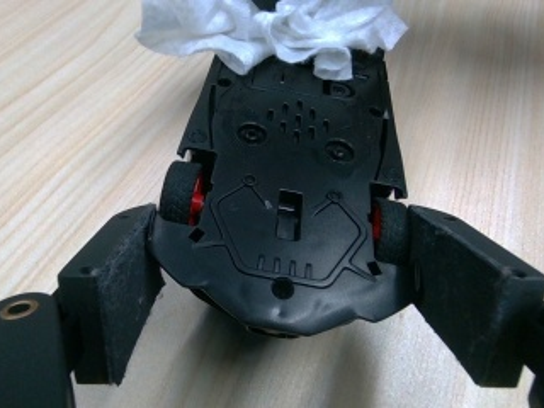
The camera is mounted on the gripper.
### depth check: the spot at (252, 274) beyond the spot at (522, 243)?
No

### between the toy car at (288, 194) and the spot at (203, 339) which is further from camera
The spot at (203, 339)

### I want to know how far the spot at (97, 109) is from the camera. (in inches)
Approx. 6.9 inches

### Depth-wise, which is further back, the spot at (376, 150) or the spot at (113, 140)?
The spot at (113, 140)

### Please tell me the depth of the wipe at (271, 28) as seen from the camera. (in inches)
Approx. 4.5 inches

